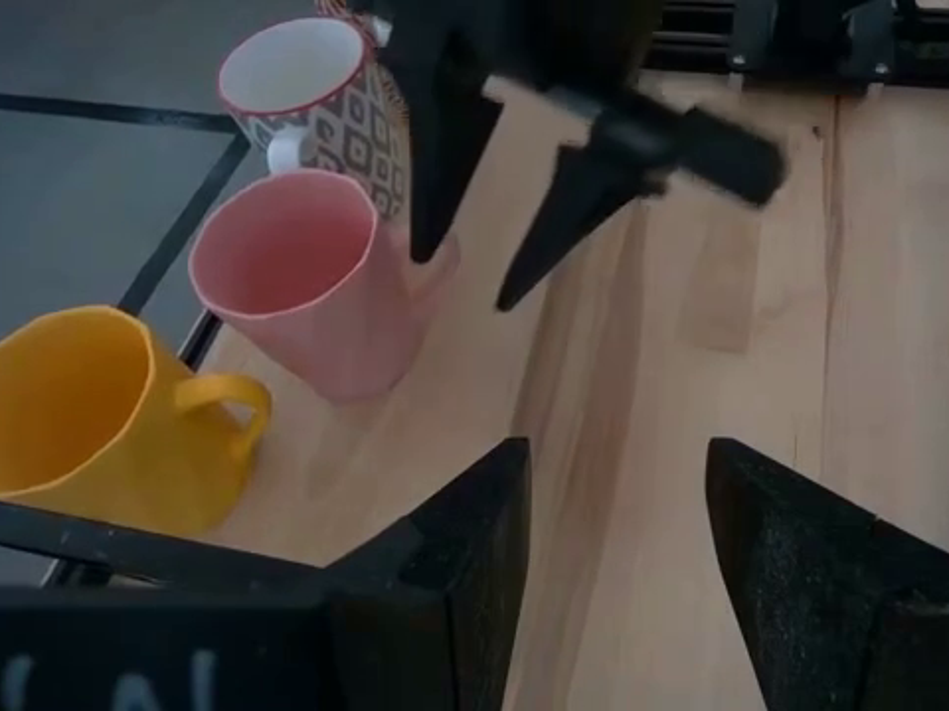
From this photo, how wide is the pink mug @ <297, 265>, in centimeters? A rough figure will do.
Somewhere near 12 cm.
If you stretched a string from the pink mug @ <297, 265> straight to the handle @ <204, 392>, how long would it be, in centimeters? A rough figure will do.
Around 9 cm, point to point.
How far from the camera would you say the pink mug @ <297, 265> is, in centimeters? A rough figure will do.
Maybe 34 cm.
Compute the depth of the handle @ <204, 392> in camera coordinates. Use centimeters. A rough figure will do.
I'd estimate 27 cm.
